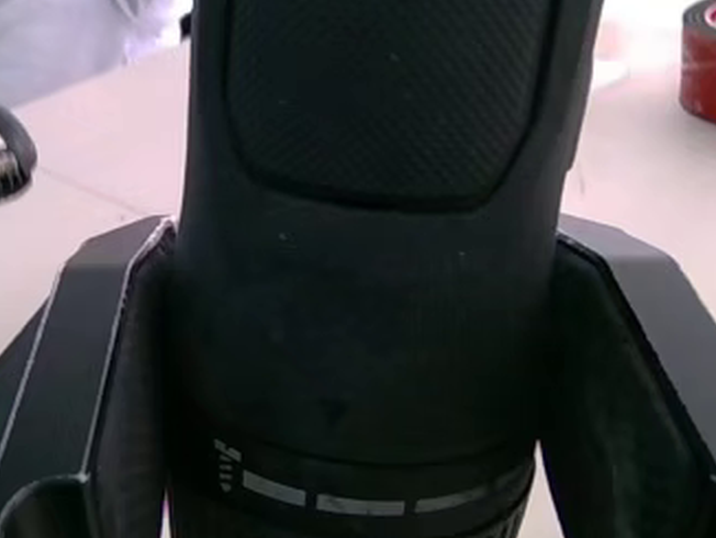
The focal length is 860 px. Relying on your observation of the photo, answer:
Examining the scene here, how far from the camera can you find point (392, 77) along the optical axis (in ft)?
0.21

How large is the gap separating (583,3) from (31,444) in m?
0.05

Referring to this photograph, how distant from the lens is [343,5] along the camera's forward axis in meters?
0.06

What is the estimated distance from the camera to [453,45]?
0.07m

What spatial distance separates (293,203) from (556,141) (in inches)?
0.86

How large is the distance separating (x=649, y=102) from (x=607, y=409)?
0.45m

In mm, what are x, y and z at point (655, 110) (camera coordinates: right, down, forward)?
(160, -86, 479)

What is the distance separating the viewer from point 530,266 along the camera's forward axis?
0.08 metres

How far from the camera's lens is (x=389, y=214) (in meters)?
0.07

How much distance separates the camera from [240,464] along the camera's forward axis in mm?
81

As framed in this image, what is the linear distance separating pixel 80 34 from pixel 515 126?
3.477ft

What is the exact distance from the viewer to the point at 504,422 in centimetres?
8.1

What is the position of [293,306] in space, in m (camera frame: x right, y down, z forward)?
(-0.006, 0.003, 0.073)

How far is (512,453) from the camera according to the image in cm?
8.3

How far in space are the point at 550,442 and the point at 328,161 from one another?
37 mm

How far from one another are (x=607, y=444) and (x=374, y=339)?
2.1 centimetres

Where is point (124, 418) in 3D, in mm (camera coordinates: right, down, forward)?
(-19, 12, 68)

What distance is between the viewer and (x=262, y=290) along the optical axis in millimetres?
74
